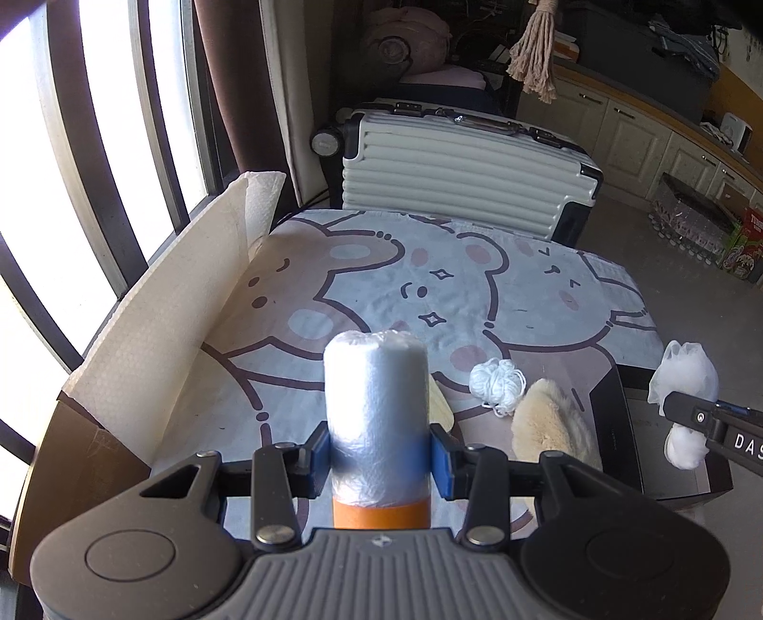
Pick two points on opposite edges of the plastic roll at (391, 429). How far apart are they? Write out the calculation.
Real size ≈ 3.7 cm
Edges: (329, 431), (428, 428)
Size in pixels = √((428 - 329)² + (431 - 428)²) = 99 px
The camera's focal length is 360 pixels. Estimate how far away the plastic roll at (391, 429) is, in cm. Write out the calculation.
Depth = focal length · real size / size in pixels = 360 · 3.7 / 99 = 13.5 cm
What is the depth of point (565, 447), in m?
0.293
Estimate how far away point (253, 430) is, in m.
0.376
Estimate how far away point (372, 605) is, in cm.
4.3
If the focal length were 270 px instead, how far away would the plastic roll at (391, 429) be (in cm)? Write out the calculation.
Depth = focal length · real size / size in pixels = 270 · 3.7 / 99 = 10.1 cm
